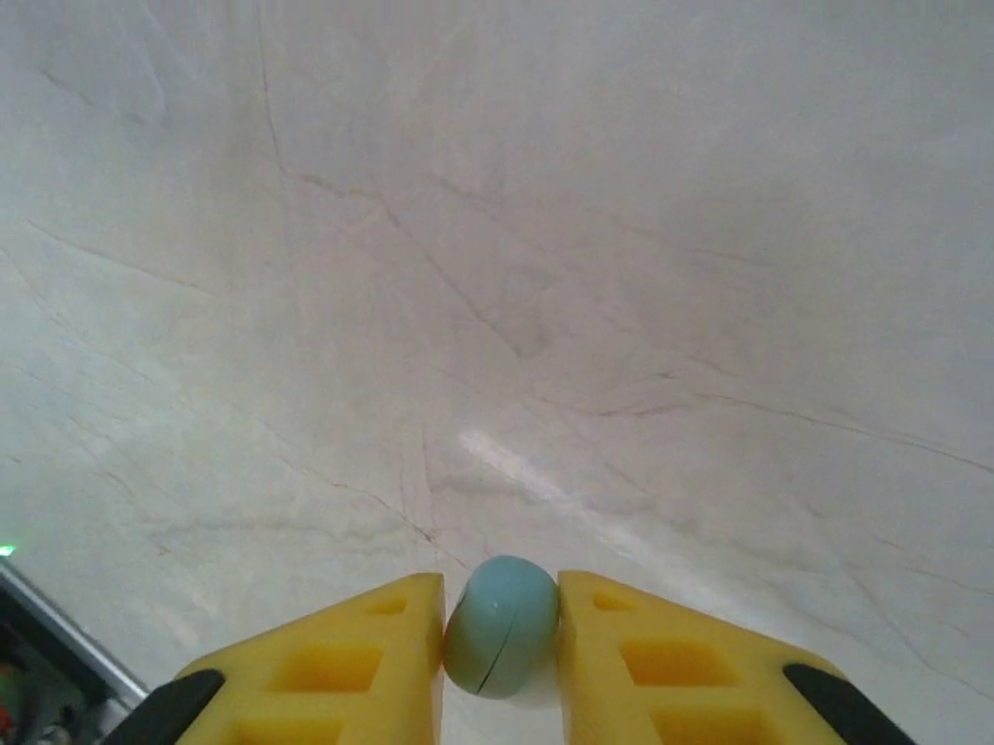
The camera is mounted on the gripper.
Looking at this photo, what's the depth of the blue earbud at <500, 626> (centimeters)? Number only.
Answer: 8.0
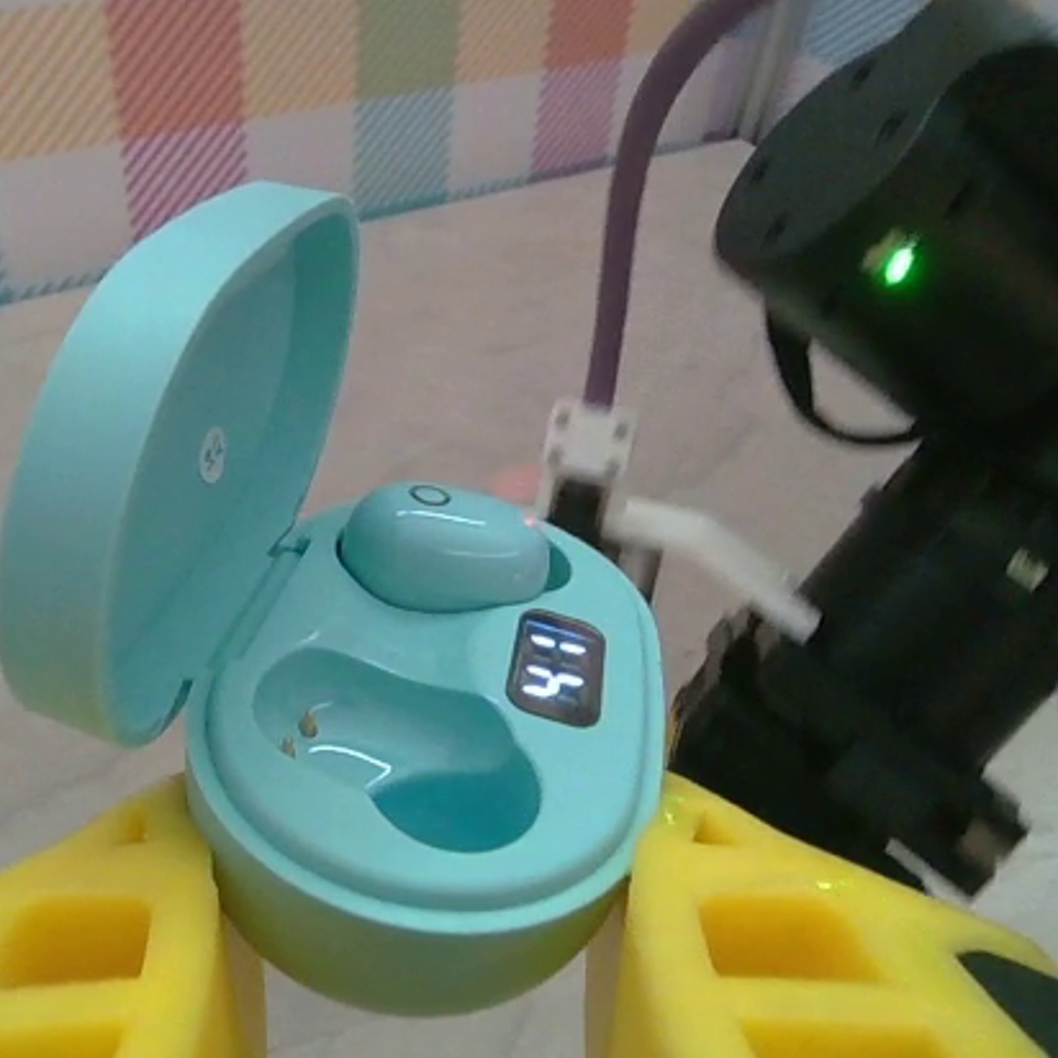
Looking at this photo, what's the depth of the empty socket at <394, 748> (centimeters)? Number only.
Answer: 8.6
